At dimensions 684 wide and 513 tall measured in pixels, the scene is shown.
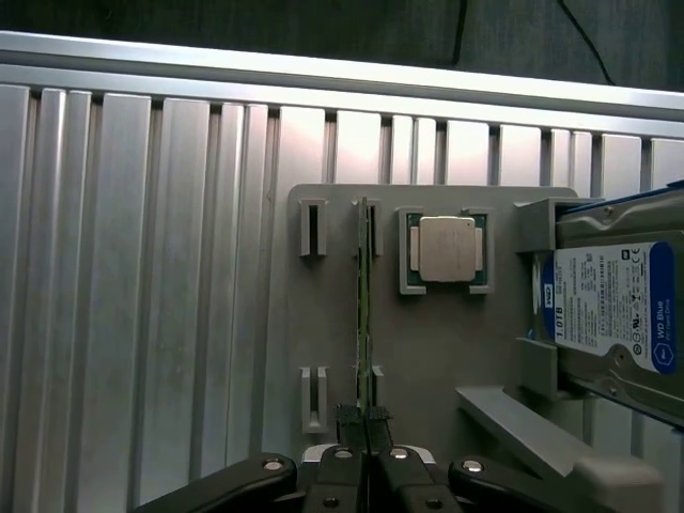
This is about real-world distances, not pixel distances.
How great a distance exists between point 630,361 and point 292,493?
0.186 metres

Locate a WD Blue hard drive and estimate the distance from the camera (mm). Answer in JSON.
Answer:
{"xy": [609, 310], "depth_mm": 217}

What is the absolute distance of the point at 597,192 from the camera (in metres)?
0.312

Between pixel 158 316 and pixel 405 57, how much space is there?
1.125 meters

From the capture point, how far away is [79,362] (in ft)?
0.908

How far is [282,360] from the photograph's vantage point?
0.285 meters

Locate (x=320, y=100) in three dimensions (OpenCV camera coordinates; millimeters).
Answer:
(-15, -113, 295)

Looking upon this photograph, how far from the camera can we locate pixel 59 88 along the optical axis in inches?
11.05

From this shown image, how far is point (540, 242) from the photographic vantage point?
271 millimetres

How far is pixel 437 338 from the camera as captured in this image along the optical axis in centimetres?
29.1

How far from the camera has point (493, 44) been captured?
1.208 meters

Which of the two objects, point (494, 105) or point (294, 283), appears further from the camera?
point (494, 105)

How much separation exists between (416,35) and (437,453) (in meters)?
1.189

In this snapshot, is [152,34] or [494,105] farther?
[152,34]

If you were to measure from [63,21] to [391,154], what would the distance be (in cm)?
122.0

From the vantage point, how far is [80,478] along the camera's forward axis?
0.904 ft

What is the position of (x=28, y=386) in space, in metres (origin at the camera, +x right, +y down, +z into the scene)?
(-0.206, 0.082, 0.275)

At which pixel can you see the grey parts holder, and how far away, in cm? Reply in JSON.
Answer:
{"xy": [428, 363], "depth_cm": 29.0}
